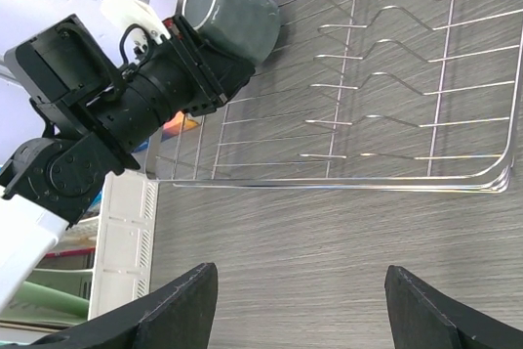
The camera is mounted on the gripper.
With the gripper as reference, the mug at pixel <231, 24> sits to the left.
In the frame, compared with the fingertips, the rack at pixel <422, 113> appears higher.
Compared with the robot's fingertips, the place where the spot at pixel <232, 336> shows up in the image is lower.
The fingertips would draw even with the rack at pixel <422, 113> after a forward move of 23.9 cm.
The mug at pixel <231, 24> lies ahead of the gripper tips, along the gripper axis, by 36.1 cm.
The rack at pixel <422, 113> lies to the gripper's right.
